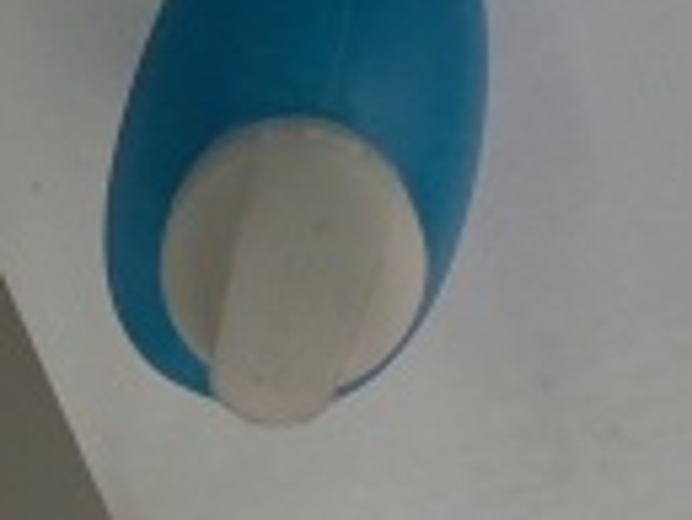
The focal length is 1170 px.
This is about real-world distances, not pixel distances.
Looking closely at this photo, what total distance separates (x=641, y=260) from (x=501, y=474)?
3.10 inches

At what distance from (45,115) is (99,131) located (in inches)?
0.63

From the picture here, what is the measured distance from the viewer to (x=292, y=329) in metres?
0.139

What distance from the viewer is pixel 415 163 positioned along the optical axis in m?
0.155

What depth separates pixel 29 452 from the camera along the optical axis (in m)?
1.132

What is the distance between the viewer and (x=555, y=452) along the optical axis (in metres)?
0.369

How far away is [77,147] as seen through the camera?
32.9 cm

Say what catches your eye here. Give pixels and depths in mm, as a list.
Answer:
- blue bottle (297, 142): 142 mm

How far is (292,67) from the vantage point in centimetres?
15.1

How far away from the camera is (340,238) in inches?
5.50

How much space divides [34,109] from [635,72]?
0.559ft

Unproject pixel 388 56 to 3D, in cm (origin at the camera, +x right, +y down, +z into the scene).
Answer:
(0.6, -2.7, 15.5)

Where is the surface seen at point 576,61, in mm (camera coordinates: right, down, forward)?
(64, -56, 329)

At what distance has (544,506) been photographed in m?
0.374
